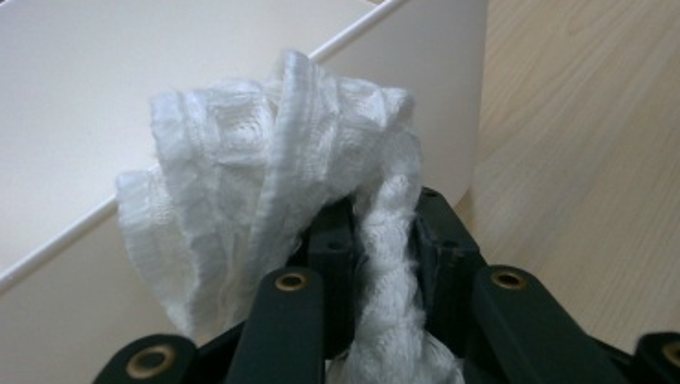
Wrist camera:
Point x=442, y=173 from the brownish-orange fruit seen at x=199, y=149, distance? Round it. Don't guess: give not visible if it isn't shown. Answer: not visible
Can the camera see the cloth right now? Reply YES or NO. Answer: YES.
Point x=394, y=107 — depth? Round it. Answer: Roughly 0.09 m from the viewpoint.
